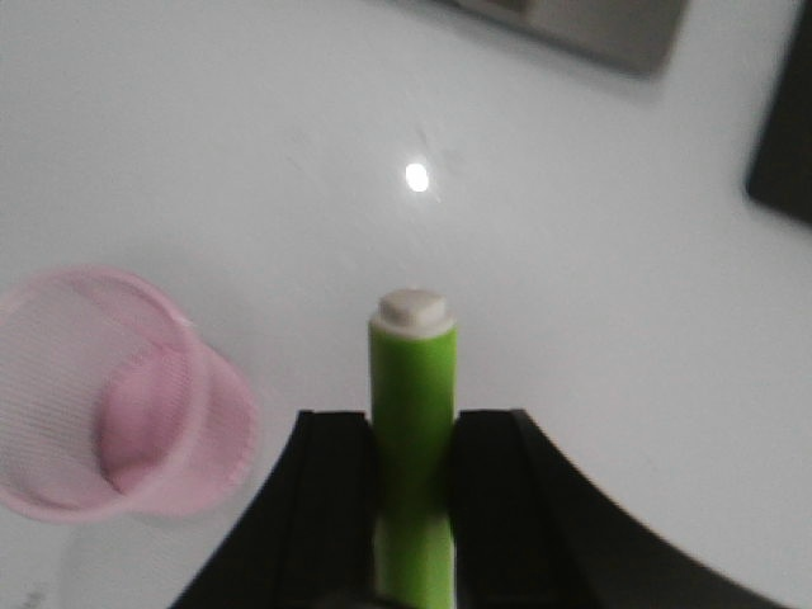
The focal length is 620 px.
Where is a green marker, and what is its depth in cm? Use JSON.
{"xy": [412, 329], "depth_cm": 10.5}
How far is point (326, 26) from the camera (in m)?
0.393
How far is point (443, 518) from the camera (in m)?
0.119
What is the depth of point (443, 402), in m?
0.112
